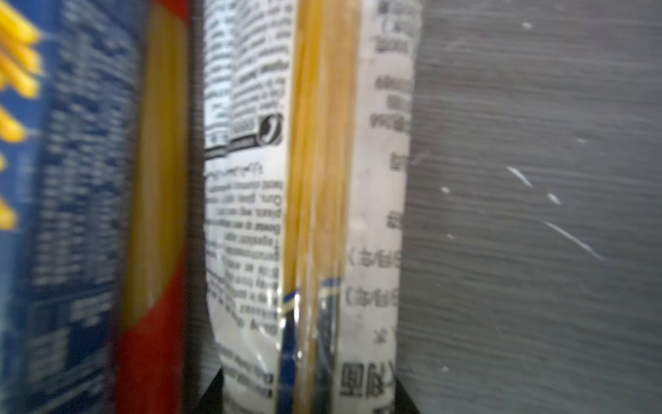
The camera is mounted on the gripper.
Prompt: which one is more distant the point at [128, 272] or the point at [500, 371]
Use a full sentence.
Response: Between the point at [128, 272] and the point at [500, 371], the one lying at greater depth is the point at [500, 371].

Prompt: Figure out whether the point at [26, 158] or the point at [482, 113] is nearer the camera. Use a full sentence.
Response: Between the point at [482, 113] and the point at [26, 158], the one more in the foreground is the point at [26, 158].

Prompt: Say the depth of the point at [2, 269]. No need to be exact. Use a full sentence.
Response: The point at [2, 269] appears at a camera distance of 41 millimeters.

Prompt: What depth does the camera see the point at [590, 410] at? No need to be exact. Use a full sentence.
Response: The estimated depth of the point at [590, 410] from the camera is 98 millimeters.

